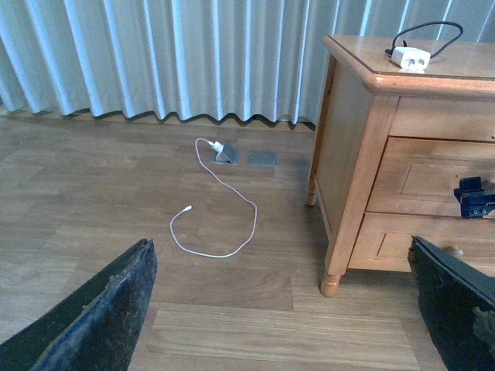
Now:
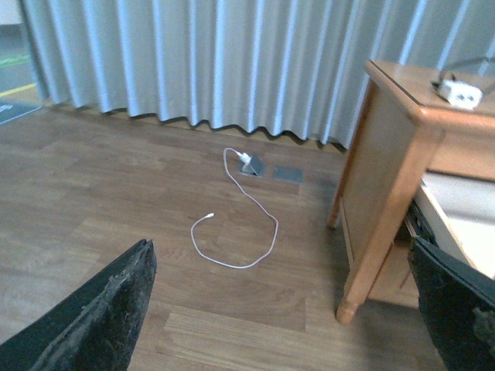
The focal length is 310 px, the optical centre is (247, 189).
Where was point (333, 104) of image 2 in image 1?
[299, 83]
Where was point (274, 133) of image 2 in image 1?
[244, 118]
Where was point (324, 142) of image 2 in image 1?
[295, 122]
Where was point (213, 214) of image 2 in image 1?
[190, 207]
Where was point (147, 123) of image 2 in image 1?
[113, 121]
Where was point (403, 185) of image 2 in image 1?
[368, 153]
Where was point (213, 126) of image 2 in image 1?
[182, 117]
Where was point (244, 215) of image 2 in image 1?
[221, 204]
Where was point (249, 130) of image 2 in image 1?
[219, 118]
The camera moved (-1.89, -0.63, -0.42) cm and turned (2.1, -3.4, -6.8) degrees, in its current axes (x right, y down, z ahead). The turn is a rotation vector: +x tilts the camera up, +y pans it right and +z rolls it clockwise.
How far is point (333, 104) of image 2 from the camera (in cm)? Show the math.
In image 1: (299, 83)
Lens distortion: small
Without the rotation = (299, 83) rotated by (-2.1, 3.4, 6.8) degrees = (329, 102)
Parallax in x = 329 - 333 = -4 px, too small to triangulate
Depth ≈ 144.8 cm
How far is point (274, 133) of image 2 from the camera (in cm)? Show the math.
In image 1: (244, 118)
Lens distortion: small
Without the rotation = (244, 118) rotated by (-2.1, 3.4, 6.8) degrees = (270, 131)
Parallax in x = 270 - 274 = -4 px, too small to triangulate
Depth ≈ 157.0 cm
